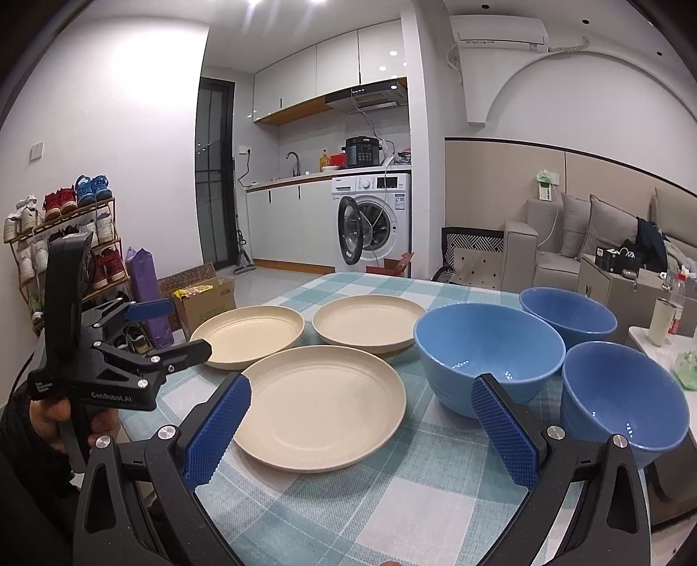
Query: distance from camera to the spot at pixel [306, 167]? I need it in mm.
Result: Seen from the camera, the spot at pixel [306, 167] lies at a depth of 2634 millimetres.
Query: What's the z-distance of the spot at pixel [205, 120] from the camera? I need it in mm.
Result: Seen from the camera, the spot at pixel [205, 120] lies at a depth of 1855 millimetres.
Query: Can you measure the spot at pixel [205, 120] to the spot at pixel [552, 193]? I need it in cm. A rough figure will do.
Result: The vector from the spot at pixel [205, 120] to the spot at pixel [552, 193] has a length of 319 centimetres.
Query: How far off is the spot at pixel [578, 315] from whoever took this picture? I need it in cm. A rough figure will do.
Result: The spot at pixel [578, 315] has a depth from the camera of 34 centimetres.
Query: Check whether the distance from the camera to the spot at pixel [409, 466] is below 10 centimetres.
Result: No.
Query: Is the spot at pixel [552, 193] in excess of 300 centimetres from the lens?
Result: No.
